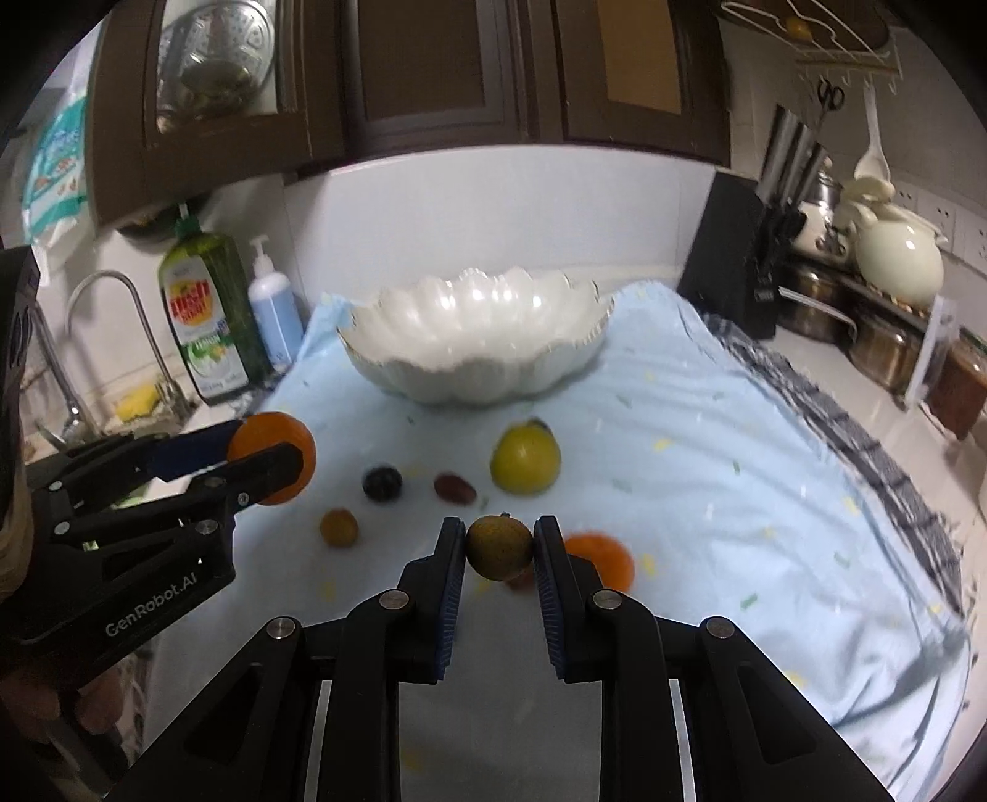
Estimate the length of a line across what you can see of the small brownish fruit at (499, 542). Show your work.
True size ≈ 2.2 cm
Endpoints: (499, 514), (499, 582)
Apparent size = 582 − 514 = 68 px
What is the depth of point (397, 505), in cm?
25.4
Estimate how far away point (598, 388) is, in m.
0.35
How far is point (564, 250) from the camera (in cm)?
51.5
